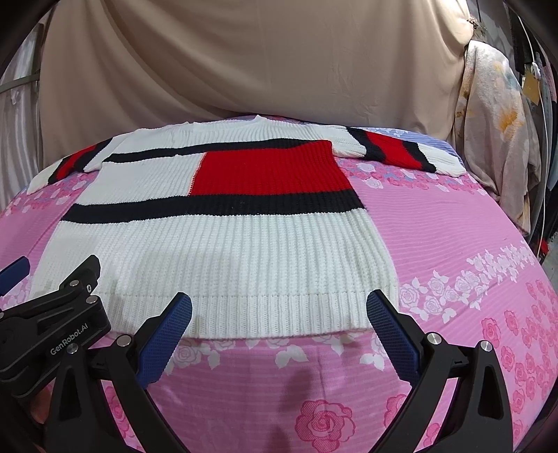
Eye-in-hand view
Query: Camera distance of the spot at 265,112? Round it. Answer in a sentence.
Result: Relative to the camera, the spot at 265,112 sits at a depth of 18 in.
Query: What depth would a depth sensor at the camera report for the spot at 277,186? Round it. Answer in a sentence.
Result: The photo places the spot at 277,186 at a depth of 8 in.
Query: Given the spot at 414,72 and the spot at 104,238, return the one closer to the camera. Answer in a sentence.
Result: Out of the spot at 414,72 and the spot at 104,238, closest to the camera is the spot at 104,238.
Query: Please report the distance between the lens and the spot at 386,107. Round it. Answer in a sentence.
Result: In this image, the depth of the spot at 386,107 is roughly 14 in.
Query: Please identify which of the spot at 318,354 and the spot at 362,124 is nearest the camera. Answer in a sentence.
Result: Checking the spot at 318,354 against the spot at 362,124, the one with less depth is the spot at 318,354.
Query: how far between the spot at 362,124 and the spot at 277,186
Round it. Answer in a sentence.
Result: The distance of the spot at 362,124 from the spot at 277,186 is about 14 in.
